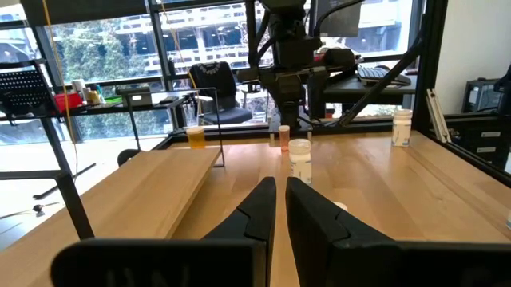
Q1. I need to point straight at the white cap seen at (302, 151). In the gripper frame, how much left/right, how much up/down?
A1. 6.2 cm to the right, then 9.8 cm down

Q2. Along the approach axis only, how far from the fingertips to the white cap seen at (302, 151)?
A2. roughly 30.2 cm

